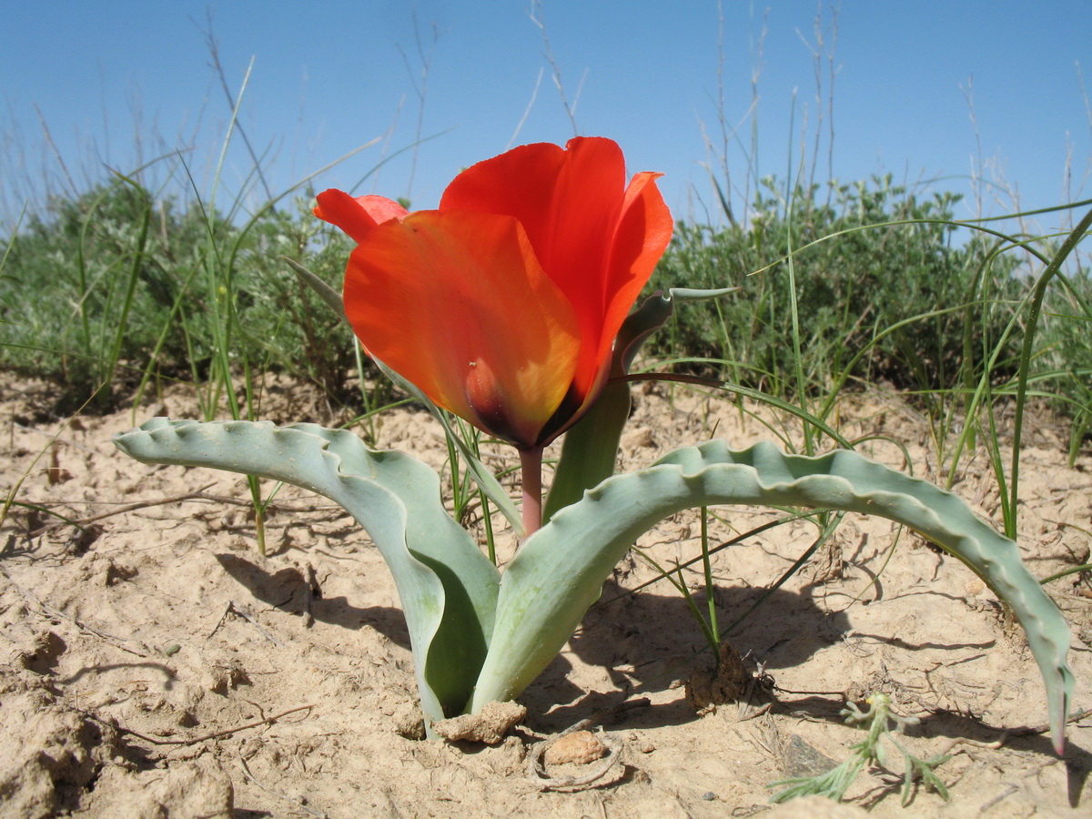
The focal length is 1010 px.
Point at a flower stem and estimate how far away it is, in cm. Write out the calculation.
Pixel: (531, 488)
Edges: (531, 449), (531, 533)
Span in the image = 533 - 449 = 84 px
Real span ~ 2.0 cm
Distance = focal length * real span / span in the image = 1010 * 2.0 / 84 = 24.0 cm
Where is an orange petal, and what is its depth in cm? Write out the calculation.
Pixel: (561, 222)
Edges: (525, 146), (608, 350)
Span in the image = sqrt((608 - 525)**2 + (350 - 146)**2) = 220 px
Real span ~ 4.5 cm
Distance = focal length * real span / span in the image = 1010 * 4.5 / 220 = 20.7 cm
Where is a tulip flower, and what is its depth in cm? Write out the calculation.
Pixel: (504, 285)
Edges: (370, 354), (662, 203)
Span in the image = sqrt((662 - 370)**2 + (354 - 203)**2) = 329 px
Real span ~ 6.7 cm
Distance = focal length * real span / span in the image = 1010 * 6.7 / 329 = 20.6 cm
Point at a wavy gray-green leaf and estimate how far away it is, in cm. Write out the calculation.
Pixel: (752, 480)
Edges: (507, 568), (1009, 541)
Span in the image = sqrt((1009 - 507)**2 + (568 - 541)**2) = 503 px
Real span ~ 10.3 cm
Distance = focal length * real span / span in the image = 1010 * 10.3 / 503 = 20.7 cm
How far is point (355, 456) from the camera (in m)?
0.25
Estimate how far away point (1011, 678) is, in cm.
26.5
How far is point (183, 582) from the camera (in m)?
0.31
